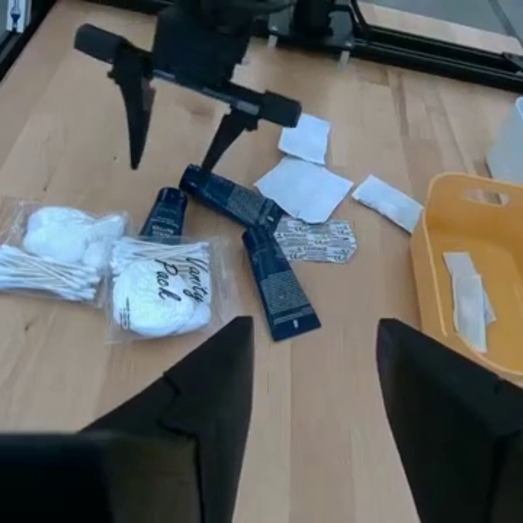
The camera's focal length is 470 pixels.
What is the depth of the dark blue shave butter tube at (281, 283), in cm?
42.3
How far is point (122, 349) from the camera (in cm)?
36.0
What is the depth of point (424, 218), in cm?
43.8
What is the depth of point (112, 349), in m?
0.358
